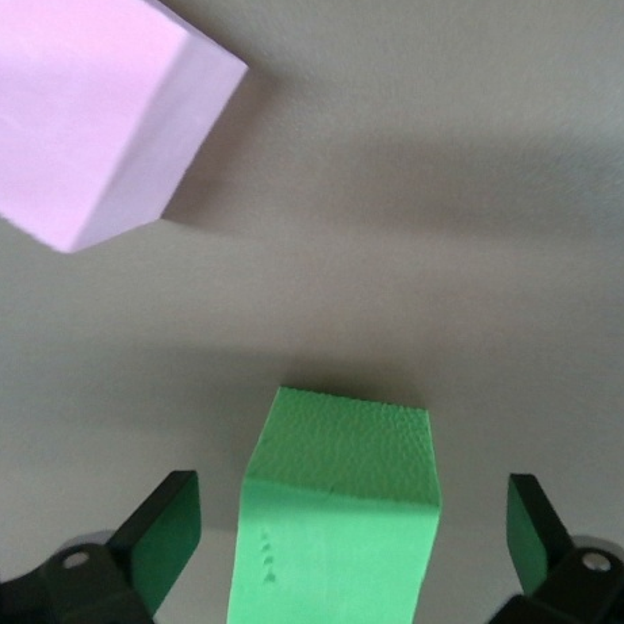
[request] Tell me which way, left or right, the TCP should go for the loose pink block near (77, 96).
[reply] left
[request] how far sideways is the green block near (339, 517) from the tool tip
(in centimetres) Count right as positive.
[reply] -0.3
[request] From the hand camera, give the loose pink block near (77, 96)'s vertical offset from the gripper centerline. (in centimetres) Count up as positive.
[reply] +11.3
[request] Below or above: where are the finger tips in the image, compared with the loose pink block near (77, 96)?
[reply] below
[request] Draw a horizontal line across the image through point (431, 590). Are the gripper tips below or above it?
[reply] above
